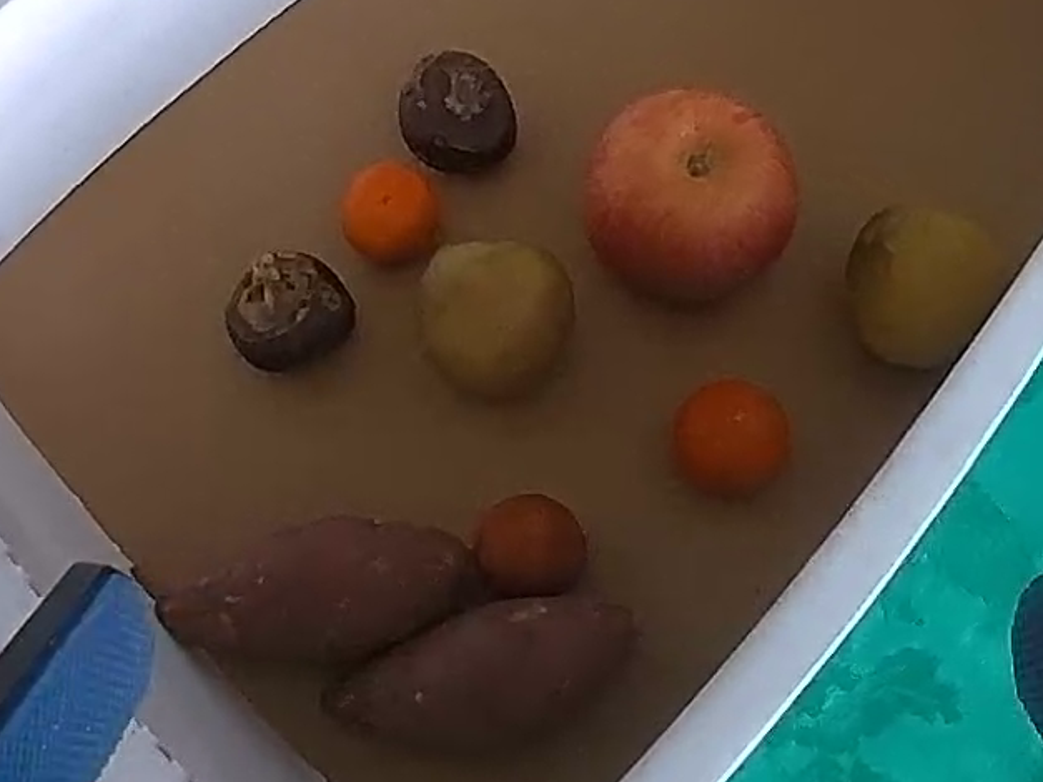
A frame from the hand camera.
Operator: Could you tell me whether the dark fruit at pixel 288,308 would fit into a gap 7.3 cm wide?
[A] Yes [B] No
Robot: A
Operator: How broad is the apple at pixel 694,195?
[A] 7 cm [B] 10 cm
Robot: A
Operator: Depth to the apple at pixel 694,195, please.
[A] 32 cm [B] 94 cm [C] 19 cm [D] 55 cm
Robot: A
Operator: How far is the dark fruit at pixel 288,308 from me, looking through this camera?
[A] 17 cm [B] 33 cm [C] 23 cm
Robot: B
